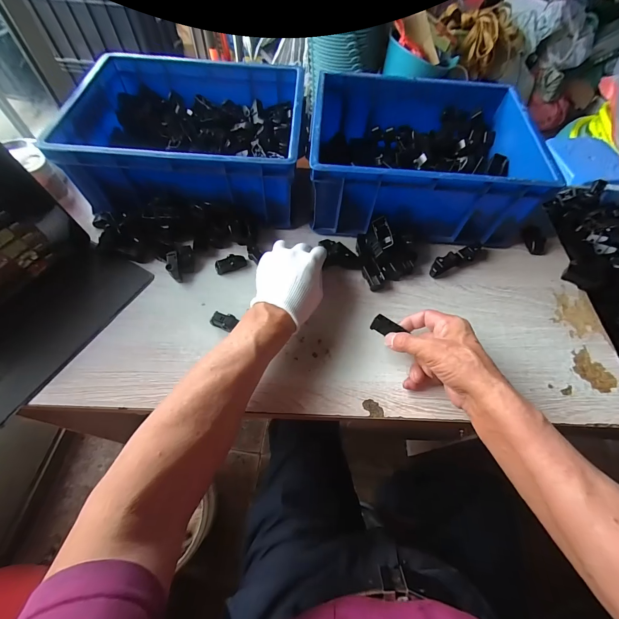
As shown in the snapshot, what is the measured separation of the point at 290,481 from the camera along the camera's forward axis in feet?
1.64

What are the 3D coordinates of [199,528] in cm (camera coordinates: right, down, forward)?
(-25.6, 51.1, 71.8)

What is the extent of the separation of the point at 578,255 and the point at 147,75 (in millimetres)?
786

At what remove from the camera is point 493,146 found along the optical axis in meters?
0.55

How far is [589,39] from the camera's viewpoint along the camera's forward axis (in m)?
1.69

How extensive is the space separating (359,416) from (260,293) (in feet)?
0.64

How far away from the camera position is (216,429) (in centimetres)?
28.4

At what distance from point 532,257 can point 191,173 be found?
0.55m

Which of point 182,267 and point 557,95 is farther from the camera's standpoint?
point 557,95

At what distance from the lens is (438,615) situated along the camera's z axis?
0.27 m

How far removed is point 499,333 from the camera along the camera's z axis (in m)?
0.43

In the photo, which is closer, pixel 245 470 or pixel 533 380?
pixel 533 380

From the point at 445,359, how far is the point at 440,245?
0.26 meters

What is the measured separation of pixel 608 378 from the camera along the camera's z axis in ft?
1.33

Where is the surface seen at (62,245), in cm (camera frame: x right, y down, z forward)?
(-36.4, -9.5, 45.3)

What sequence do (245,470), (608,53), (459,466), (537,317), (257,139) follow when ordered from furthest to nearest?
(608,53) > (245,470) > (459,466) > (257,139) > (537,317)

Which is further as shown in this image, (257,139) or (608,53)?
(608,53)

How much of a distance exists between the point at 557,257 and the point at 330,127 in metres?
0.46

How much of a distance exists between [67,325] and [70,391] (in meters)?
0.13

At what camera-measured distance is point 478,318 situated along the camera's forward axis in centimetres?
44.1

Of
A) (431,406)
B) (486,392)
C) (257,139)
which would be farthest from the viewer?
(257,139)

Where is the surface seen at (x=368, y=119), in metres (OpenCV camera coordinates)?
(0.110, -0.357, 0.579)

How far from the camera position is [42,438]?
3.531 ft
